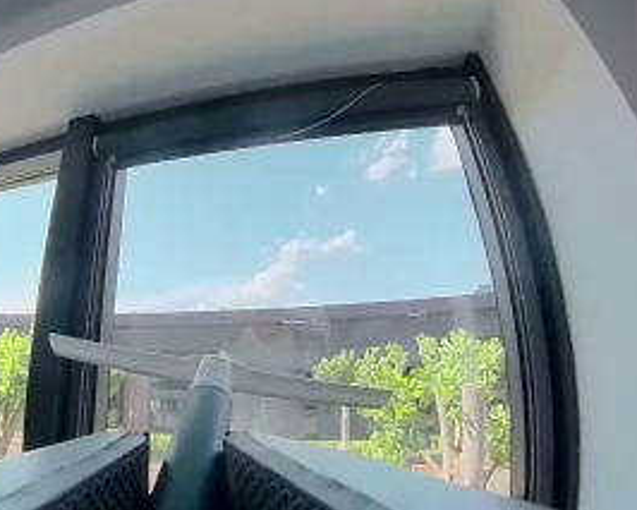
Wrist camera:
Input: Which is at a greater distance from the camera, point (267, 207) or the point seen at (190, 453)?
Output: point (267, 207)
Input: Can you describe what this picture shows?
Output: A gripper holds a squeegee in front of a dark-framed window, with green trees, a grey building and a blue sky with some clouds outside.
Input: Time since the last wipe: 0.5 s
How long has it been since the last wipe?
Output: It has been 0.5 seconds since the last wipe.
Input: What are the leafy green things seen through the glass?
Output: Trees
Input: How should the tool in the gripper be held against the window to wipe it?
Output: Blade flat against the glass
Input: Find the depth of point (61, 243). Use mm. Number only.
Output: 620
